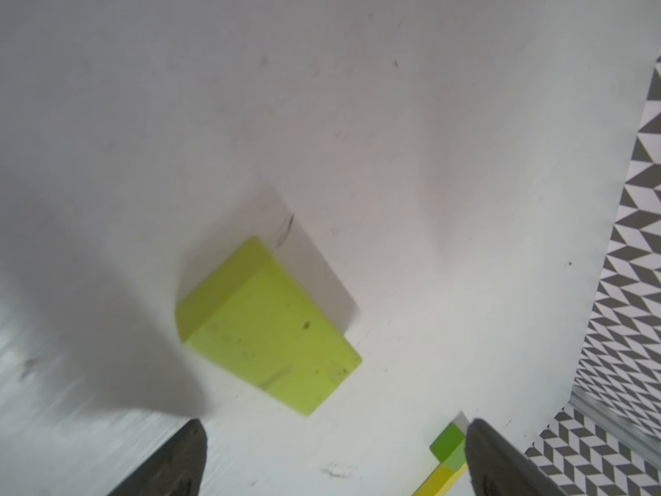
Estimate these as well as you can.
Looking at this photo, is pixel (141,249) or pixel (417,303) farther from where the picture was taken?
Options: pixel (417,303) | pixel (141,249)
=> pixel (417,303)
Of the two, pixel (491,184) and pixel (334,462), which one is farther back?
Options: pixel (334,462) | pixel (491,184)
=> pixel (334,462)
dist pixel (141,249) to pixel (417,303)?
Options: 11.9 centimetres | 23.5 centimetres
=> 11.9 centimetres
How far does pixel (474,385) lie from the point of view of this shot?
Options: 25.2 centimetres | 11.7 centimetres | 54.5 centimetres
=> 25.2 centimetres
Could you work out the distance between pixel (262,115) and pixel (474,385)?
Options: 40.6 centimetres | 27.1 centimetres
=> 27.1 centimetres
